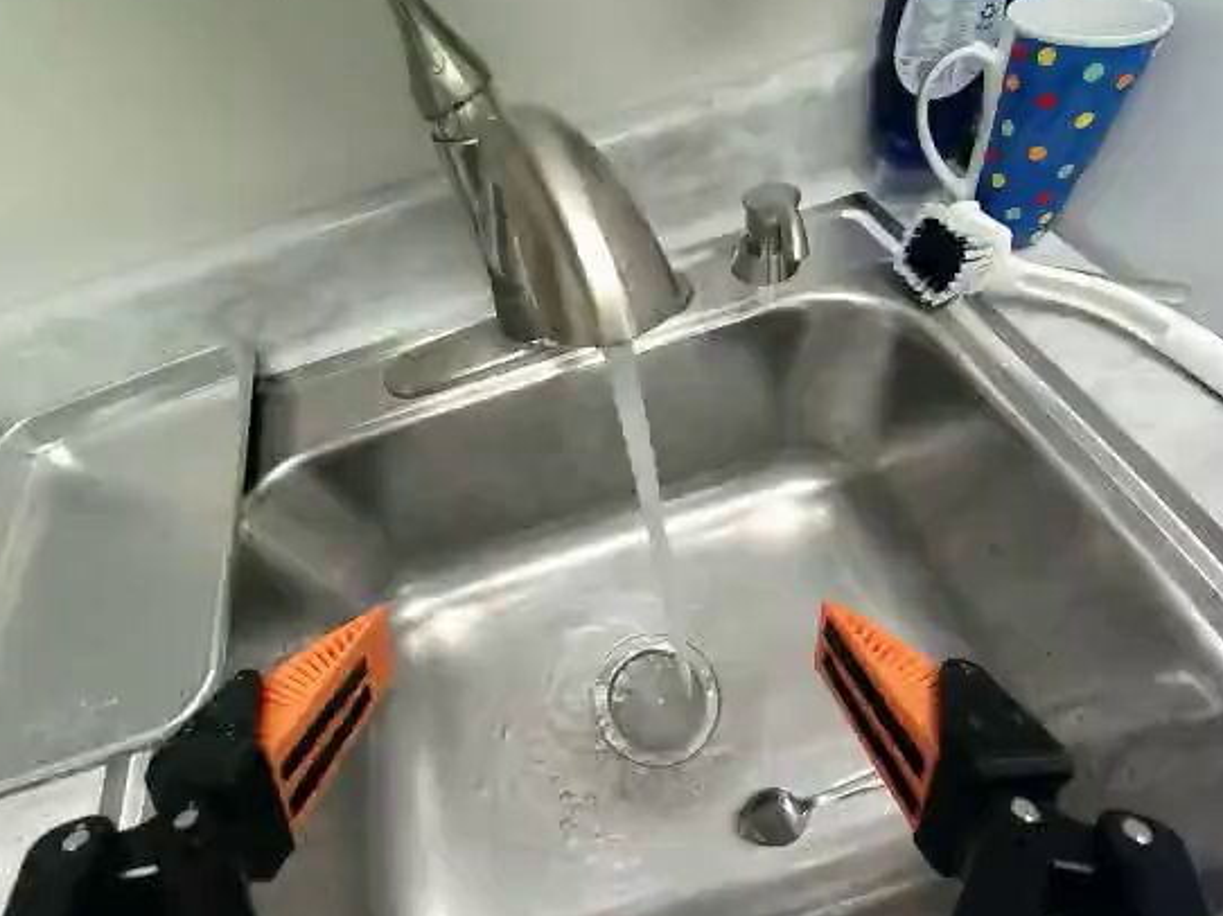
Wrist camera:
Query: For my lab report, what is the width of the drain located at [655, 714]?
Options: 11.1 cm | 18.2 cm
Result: 11.1 cm
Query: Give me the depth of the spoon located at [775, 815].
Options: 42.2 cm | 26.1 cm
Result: 42.2 cm
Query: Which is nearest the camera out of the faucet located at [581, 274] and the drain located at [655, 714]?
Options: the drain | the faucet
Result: the faucet
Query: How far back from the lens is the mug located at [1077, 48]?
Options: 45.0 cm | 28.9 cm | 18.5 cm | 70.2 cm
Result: 28.9 cm
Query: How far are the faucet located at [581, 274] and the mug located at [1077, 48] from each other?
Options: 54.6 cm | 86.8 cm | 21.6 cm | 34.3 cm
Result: 34.3 cm
